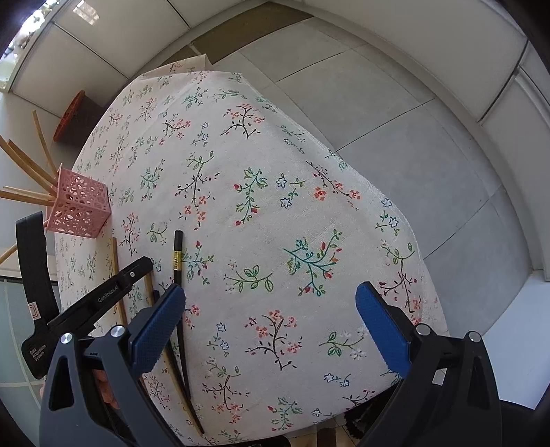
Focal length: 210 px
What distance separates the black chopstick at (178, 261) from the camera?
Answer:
~20.0 cm
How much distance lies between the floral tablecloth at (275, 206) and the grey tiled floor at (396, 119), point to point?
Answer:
~45.1 cm
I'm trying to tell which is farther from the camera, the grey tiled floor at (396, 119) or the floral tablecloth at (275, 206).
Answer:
the grey tiled floor
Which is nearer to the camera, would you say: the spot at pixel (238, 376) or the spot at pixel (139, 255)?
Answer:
the spot at pixel (238, 376)
